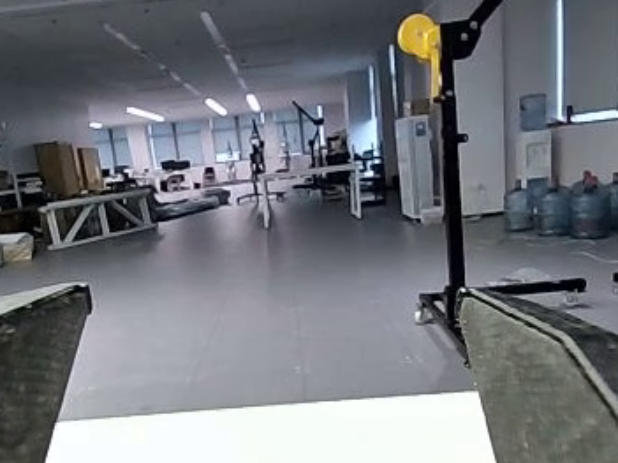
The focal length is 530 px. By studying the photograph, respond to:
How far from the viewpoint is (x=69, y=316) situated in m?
0.09

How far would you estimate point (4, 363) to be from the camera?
0.07 metres

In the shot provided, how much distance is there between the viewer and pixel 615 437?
57 millimetres

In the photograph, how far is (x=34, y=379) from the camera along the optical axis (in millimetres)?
74

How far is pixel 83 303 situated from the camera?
0.306 feet

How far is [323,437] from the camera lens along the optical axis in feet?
1.29

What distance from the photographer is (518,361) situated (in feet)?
0.26

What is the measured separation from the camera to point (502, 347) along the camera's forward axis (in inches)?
3.23
